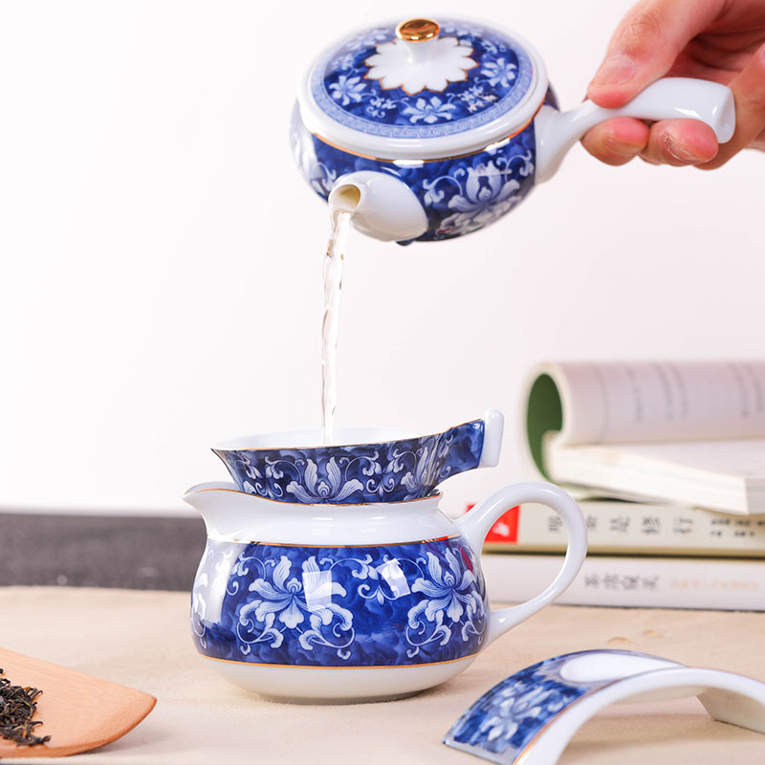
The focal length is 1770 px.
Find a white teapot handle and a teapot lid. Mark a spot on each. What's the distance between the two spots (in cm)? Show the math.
White teapot handle: at (639, 108), depth ≈ 62.4 cm
Teapot lid: at (423, 89), depth ≈ 58.4 cm
Gap in the image plane ≈ 7.7 cm
Depth gap = 62.4 - 58.4 = 4.0 cm
Total distance = sqrt(gap in the image plane^2 + depth gap^2) = sqrt(7.7^2 + 4.0^2) = 8.7 cm
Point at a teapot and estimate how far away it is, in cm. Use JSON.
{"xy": [451, 125], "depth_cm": 58.2}
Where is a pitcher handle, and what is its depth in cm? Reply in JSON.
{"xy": [502, 506], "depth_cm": 55.6}
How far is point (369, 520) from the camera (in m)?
0.530
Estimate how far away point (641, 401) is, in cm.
80.5
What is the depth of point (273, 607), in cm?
52.1
